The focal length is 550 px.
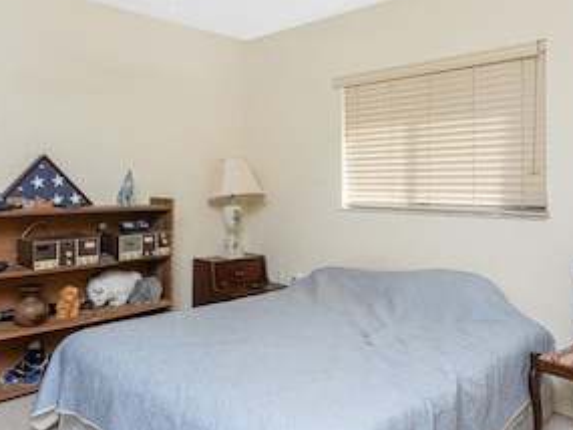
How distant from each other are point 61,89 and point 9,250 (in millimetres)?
1060

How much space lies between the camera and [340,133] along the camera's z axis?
393 cm

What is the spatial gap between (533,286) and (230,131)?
251 cm

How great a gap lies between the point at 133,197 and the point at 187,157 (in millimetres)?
592

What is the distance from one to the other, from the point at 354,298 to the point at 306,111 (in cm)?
152

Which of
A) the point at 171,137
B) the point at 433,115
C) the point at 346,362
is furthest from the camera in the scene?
the point at 171,137

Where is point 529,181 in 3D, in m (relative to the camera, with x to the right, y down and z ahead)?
(1.31, -0.20, 3.11)

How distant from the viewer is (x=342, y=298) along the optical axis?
335 cm

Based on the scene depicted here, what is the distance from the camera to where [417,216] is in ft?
11.6

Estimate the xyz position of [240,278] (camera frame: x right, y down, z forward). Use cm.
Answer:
(-36, 45, 413)

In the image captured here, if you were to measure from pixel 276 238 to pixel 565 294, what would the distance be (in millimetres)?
2056

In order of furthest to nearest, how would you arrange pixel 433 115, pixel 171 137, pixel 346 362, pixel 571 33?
pixel 171 137
pixel 433 115
pixel 571 33
pixel 346 362

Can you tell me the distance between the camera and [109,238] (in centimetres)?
359

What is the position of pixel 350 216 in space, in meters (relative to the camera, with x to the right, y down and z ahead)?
(0.43, -0.01, 3.89)

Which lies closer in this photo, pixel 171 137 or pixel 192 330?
pixel 192 330

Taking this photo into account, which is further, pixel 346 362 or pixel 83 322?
pixel 83 322

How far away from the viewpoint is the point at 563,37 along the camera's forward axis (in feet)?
9.52

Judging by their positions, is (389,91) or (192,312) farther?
(389,91)

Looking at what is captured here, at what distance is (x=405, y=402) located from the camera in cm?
196

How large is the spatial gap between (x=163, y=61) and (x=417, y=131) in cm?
190

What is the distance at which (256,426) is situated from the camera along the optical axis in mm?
1755

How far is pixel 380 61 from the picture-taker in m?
3.66

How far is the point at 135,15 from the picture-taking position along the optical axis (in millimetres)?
3778
